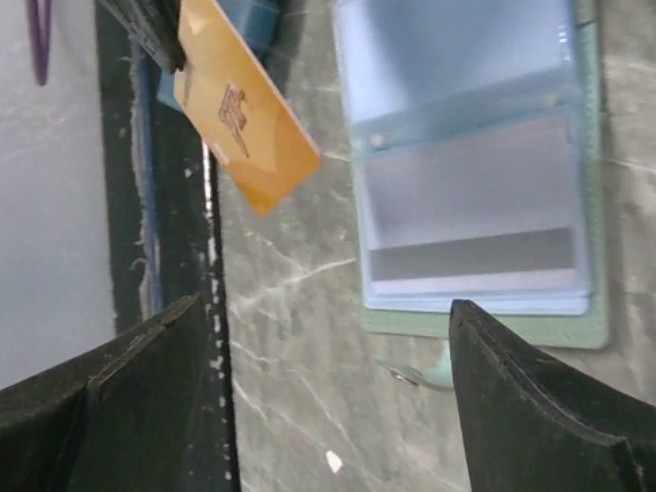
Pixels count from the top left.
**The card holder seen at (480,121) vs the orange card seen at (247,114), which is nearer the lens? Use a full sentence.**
Between the card holder seen at (480,121) and the orange card seen at (247,114), the lens is nearest to the orange card.

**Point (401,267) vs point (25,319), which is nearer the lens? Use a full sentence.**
Between point (401,267) and point (25,319), the lens is nearest to point (401,267).

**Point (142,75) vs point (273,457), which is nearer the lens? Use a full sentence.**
Between point (142,75) and point (273,457), the lens is nearest to point (273,457).

